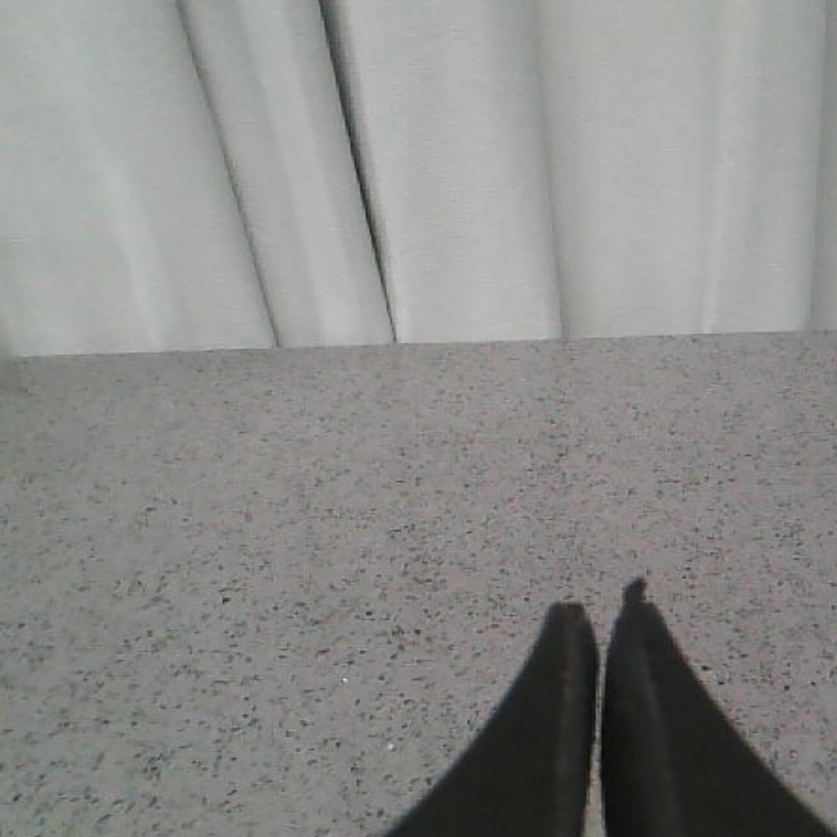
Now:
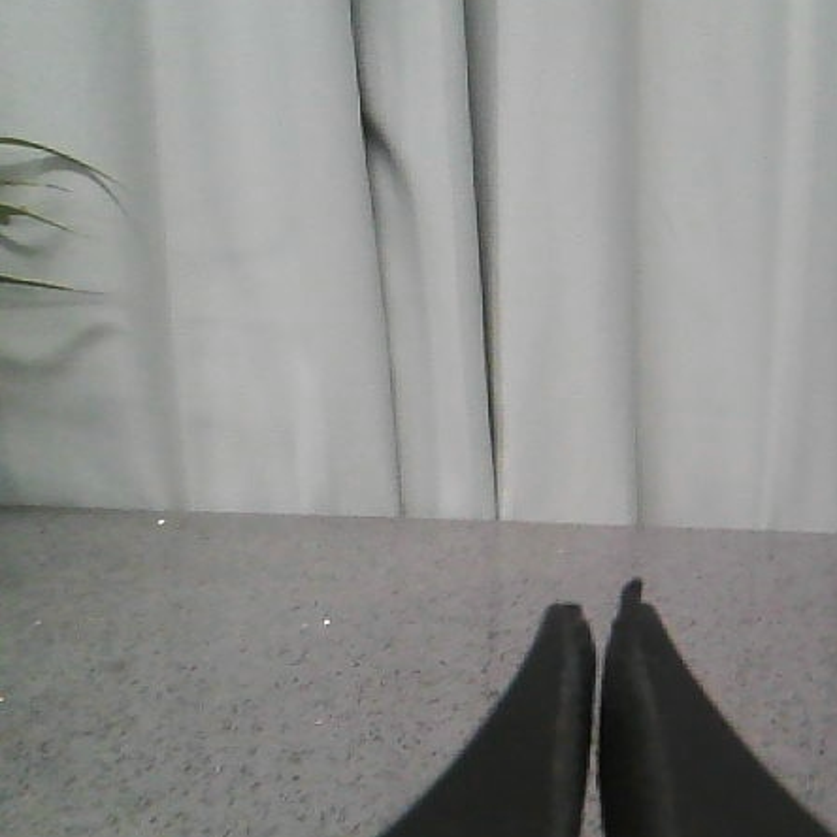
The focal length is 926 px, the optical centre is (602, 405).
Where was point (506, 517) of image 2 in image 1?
[405, 337]
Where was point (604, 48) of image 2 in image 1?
out of view
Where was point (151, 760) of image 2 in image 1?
out of view
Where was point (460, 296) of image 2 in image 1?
[303, 67]
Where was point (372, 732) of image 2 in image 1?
[248, 710]
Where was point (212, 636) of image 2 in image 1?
[44, 564]
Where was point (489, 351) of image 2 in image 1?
[354, 138]
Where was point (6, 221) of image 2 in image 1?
out of view
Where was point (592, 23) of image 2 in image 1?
out of view
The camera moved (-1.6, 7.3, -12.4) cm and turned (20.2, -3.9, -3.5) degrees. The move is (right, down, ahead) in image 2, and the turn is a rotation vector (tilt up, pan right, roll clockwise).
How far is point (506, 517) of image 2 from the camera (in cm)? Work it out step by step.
Match in image 1: (405, 337)
Lens distortion: small
With the camera's turn undone = (405, 337) rotated by (-20.2, 3.9, 3.5) degrees = (459, 659)
Disparity in y = 659 - 517 = 142 px
Pixels from centre = 659 - 405 = 254 px
Depth = (focal length * move down - pixels from centre * move ahead) / disparity = (926 * 7.3 - 254 * (-12.4)) / 142 = (6759.8 - (-3149.6)) / 142 = 9909.4 / 142 = 69.8 cm
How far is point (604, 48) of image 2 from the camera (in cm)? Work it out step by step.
Match in image 1: out of view, so can't triangulate
Depth: about 61.6 cm
